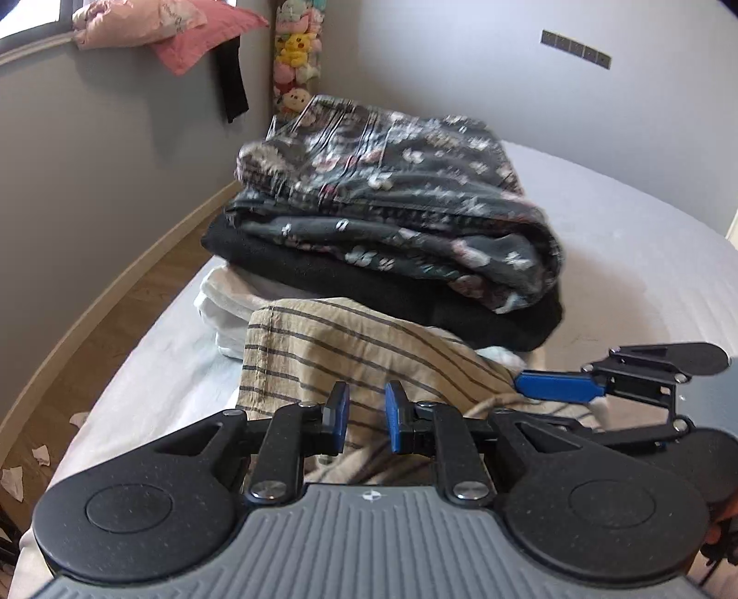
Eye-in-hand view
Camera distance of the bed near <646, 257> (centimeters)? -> 55.0 cm
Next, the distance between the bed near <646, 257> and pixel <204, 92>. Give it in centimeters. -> 154.5 cm
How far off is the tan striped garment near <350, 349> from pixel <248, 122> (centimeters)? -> 166.4 cm
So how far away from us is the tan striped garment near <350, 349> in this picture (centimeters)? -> 16.1 cm
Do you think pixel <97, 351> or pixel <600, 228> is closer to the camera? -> pixel <600, 228>
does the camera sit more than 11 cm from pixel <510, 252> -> yes
